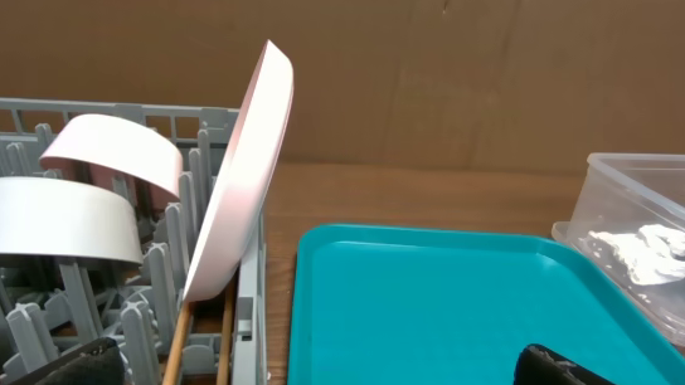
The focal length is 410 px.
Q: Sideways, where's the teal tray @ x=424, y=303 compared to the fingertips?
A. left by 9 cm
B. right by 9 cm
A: B
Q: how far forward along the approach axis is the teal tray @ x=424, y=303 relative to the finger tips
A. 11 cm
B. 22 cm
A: B
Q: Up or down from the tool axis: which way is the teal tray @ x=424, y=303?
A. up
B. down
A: B
